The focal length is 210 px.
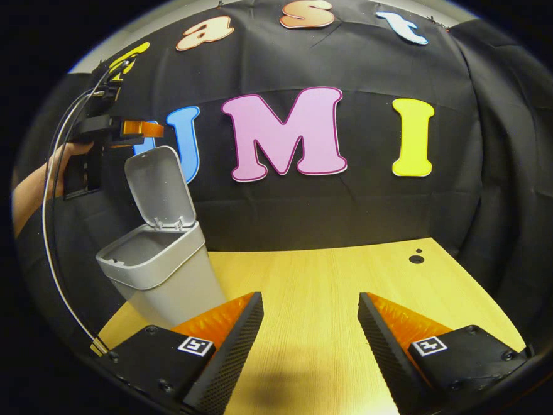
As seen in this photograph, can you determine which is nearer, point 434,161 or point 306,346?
point 306,346

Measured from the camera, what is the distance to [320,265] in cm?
66.9

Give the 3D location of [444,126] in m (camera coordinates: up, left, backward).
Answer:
(0.370, -0.611, -0.489)

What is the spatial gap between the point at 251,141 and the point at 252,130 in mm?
42

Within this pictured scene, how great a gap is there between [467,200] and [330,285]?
2.509 ft

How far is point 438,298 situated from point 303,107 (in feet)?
2.587

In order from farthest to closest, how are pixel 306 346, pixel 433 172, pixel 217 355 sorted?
pixel 433 172
pixel 306 346
pixel 217 355

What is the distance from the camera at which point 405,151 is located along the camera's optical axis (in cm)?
56.1

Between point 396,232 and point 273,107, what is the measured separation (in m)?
0.704

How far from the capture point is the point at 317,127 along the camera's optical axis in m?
0.569

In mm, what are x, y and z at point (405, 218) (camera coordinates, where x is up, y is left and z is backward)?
(-44, -502, -668)

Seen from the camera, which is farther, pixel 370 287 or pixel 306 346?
pixel 370 287

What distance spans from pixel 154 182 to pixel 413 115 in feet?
2.637

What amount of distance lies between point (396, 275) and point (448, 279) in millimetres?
203

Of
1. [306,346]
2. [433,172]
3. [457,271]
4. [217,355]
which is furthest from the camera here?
[433,172]

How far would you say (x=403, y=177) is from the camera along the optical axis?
1.965ft

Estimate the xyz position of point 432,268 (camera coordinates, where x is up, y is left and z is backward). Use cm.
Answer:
(-24.4, -55.1, -52.3)

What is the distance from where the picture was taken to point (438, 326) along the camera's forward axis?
2.48 inches

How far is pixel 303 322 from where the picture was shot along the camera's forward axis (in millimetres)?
432

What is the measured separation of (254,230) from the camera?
0.755 metres

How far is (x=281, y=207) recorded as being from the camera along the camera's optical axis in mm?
701

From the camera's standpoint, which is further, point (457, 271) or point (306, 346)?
point (457, 271)

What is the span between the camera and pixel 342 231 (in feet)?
2.359
